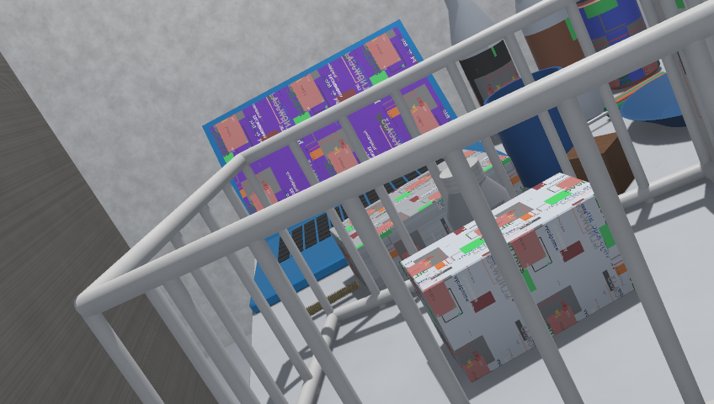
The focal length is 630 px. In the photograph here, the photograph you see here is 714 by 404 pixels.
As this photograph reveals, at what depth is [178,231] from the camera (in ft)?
1.261

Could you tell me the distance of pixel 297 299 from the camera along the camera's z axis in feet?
0.911

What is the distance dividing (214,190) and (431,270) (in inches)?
6.41

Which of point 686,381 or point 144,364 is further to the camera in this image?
point 144,364

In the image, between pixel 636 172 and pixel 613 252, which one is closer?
pixel 613 252

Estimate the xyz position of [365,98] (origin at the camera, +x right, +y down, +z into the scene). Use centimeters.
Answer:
(0.7, -7.8, 48.1)

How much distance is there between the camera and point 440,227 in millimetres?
559

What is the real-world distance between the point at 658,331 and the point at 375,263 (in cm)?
11.8

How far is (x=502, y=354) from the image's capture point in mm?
387

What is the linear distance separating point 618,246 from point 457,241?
0.547ft

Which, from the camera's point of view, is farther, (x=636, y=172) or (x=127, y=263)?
(x=636, y=172)

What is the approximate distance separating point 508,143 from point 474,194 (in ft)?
1.267

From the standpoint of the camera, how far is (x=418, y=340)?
27.4 cm

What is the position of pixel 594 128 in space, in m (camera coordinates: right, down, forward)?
(0.259, -0.080, 0.691)

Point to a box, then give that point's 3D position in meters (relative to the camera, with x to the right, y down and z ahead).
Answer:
(549, 260), at (0.115, 0.035, 0.379)

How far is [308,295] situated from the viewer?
659 millimetres

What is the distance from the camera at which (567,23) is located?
2.293 feet

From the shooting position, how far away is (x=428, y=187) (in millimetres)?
598
